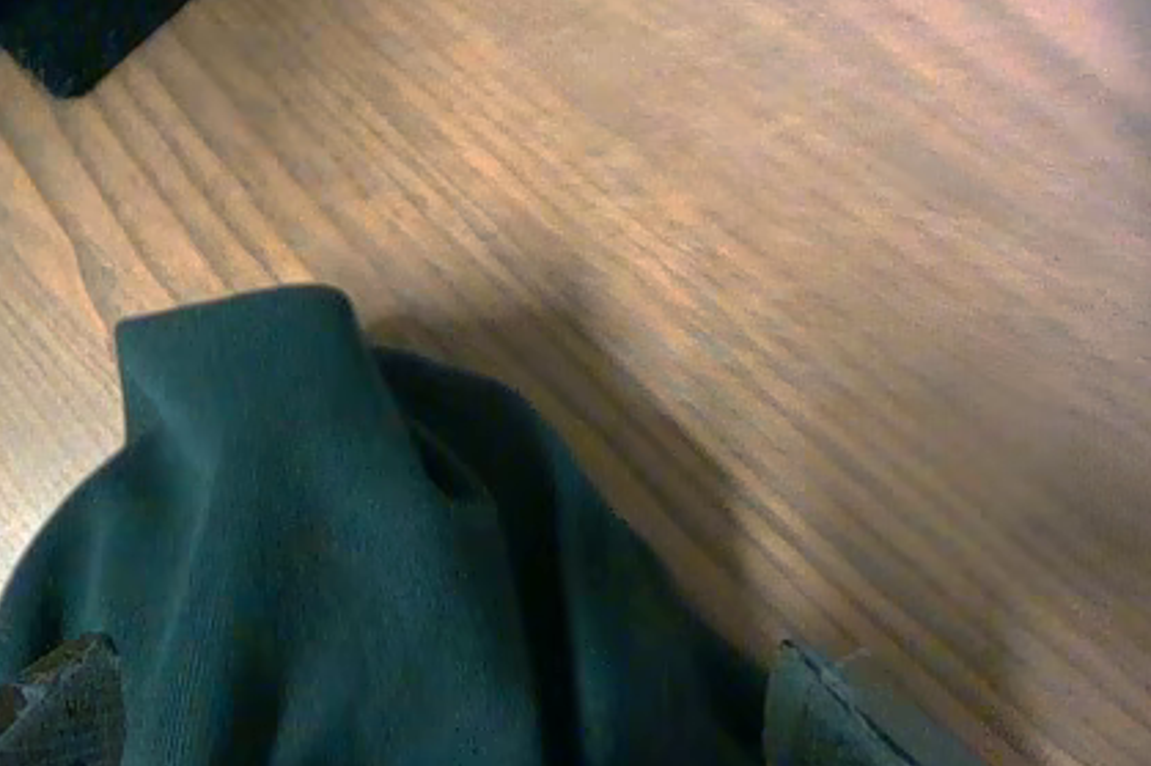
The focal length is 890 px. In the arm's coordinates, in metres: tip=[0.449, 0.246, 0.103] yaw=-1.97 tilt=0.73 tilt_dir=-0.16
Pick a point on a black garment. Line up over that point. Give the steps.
Black garment: pixel (438, 698)
Where the gripper would land: (504, 687)
Error right in the picture ≈ -0.010 m
Error up in the picture ≈ -0.002 m
Picture right, in the arm's axes = (cos(yaw), sin(yaw)) = (cos(-1.97), sin(-1.97)) = (-0.389, -0.921)
Picture up, in the arm's axes = (-sin(yaw), cos(yaw)) = (0.921, -0.389)
Move = error right × picture right + error up × picture up = -0.010 × (-0.389, -0.921) + (-0.002) × (0.921, -0.389) = (0.002, 0.010) m
Goal = tip + move = (0.449, 0.246) + (0.002, 0.010) = (0.451, 0.256) m
Distance to move = √(0.002² + 0.010²) = 0.010 m
Lined up before the move (within 0.02 m)? 0.010 < 0.02, so yes
